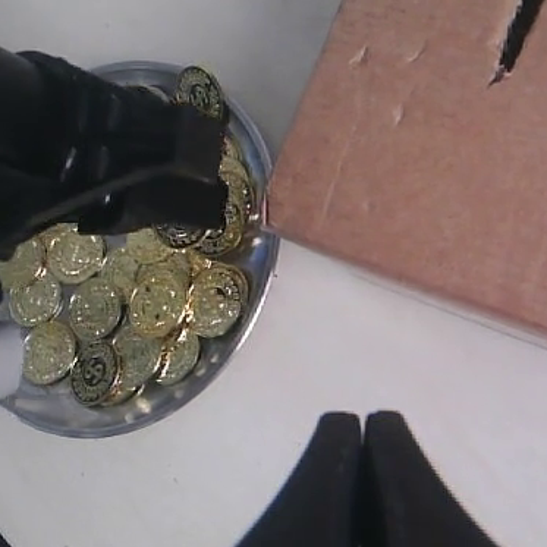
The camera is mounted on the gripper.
Q: To set a sponge in the same half of the image as the coin at (49, 343), should the robot put it in the right or left half?
A: Left
Q: Would a person facing the camera need to reach to their left to get the brown cardboard box at (544, 198)?
A: Yes
